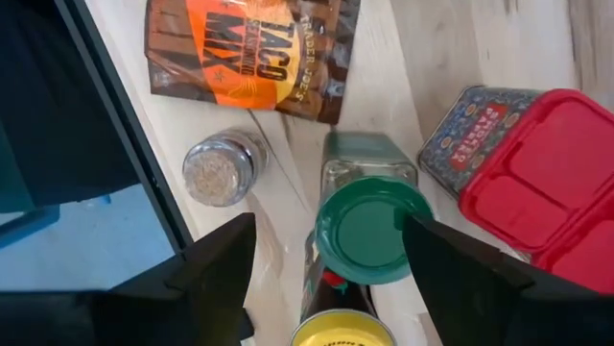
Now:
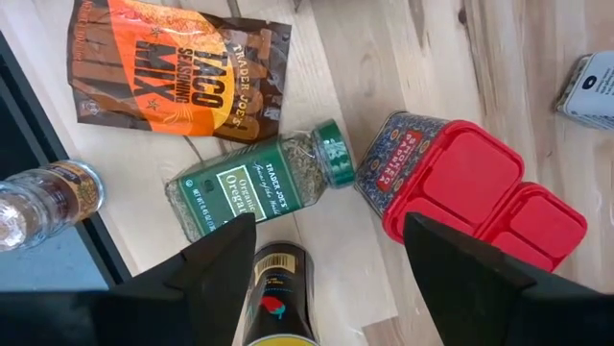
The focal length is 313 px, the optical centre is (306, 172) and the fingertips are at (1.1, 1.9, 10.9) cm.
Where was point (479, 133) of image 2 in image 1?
[583, 102]
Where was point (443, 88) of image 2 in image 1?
[530, 56]
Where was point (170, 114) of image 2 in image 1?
[235, 87]
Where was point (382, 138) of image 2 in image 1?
[454, 114]
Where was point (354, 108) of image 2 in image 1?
[424, 81]
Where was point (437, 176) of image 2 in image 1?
[529, 152]
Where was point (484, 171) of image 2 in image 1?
[586, 148]
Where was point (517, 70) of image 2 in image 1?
out of view
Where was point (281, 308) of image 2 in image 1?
[344, 284]
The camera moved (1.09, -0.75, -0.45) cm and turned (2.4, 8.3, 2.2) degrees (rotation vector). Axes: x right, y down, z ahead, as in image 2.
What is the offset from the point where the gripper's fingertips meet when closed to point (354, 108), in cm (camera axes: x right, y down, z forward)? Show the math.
Same point in image 1: (424, 81)
Lens distortion: small, but the point shifts too little to triangulate reliably
Depth ≈ 21.3 cm
Right of the camera = (x - centre x) · depth / focal length = (354 - 306) · 21.3 / 313 = 3.3 cm
Down from the camera = (y - centre y) · depth / focal length = (108 - 172) · 21.3 / 313 = -4.4 cm
From the fingertips = (right, down, depth) - fingertips = (3.3, -4.4, 21.3) - (1.1, 1.9, 10.9) = (2.2, -6.3, 10.4) cm
Between the fingers? no
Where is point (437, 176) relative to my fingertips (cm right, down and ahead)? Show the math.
Same point in image 1: (529, 152)
Lens distortion: small
Without the rotation = (529, 152) rotated by (-2.4, -8.3, -2.2) degrees = (466, 159)
Disparity in x = 466 - 437 = 29 px
Pixels from centre = 466 - 306 = 160 px
Depth = (focal length · move right - pixels from centre · move ahead) / disparity = (313 · 1.09 - 160 · (-0.45)) / 29 = (341.17 - (-72)) / 29 = 413.17 / 29 = 14.2 cm
Right of the camera = (x - centre x) · depth / focal length = (437 - 306) · 14.2 / 313 = 5.9 cm
Down from the camera = (y - centre y) · depth / focal length = (176 - 172) · 14.2 / 313 = 0.2 cm
From the fingertips = (right, down, depth) - fingertips = (5.9, 0.2, 14.2) - (1.1, 1.9, 10.9) = (4.8, -1.7, 3.3) cm
Between the fingers? no
